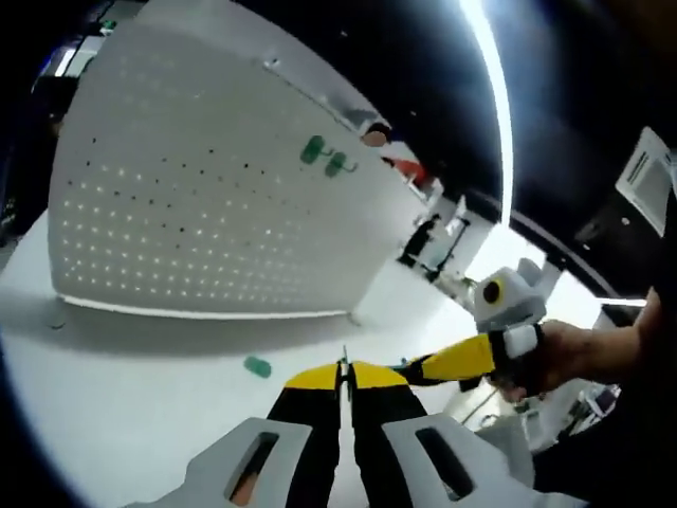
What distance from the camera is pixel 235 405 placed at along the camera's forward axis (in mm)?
223

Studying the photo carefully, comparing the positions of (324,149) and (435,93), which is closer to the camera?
(324,149)

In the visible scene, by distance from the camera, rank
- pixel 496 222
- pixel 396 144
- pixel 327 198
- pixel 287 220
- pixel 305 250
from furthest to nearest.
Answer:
pixel 496 222, pixel 396 144, pixel 305 250, pixel 327 198, pixel 287 220

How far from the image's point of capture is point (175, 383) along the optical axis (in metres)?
0.193

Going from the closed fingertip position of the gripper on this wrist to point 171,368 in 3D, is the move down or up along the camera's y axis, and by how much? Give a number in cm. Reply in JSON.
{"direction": "down", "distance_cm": 9.5}

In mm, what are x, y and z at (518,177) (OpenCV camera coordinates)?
(2996, -1374, 2742)

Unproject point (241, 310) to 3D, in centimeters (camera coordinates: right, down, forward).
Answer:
(-18.3, 9.5, 37.6)

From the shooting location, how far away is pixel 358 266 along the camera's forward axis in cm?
53.2

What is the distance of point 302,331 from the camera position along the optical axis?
1.489 feet

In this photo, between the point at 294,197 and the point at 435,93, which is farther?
the point at 435,93

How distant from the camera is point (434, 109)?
8.202ft

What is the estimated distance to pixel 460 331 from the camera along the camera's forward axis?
1.059 meters

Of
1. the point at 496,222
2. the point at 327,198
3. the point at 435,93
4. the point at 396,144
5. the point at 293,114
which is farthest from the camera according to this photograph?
the point at 496,222

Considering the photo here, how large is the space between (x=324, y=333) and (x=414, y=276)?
1471mm

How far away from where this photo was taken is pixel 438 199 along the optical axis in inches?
203.33

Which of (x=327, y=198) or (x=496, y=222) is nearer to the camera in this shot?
(x=327, y=198)

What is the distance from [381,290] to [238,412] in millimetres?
851

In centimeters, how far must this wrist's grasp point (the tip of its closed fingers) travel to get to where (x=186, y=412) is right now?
22.8

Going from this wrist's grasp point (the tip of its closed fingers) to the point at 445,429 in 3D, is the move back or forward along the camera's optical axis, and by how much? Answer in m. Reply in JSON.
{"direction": "back", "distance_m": 0.077}

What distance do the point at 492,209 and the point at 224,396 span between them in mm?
5924

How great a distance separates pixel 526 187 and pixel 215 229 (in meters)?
4.467

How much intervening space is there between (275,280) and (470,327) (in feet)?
4.490

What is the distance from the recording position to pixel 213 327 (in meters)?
0.322

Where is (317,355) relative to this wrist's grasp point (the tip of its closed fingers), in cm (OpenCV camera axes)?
(-4.4, 13.8, 28.7)

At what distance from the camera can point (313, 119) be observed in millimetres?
261

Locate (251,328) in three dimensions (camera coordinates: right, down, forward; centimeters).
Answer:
(-16.6, 12.8, 37.6)

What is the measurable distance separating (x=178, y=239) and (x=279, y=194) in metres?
0.156
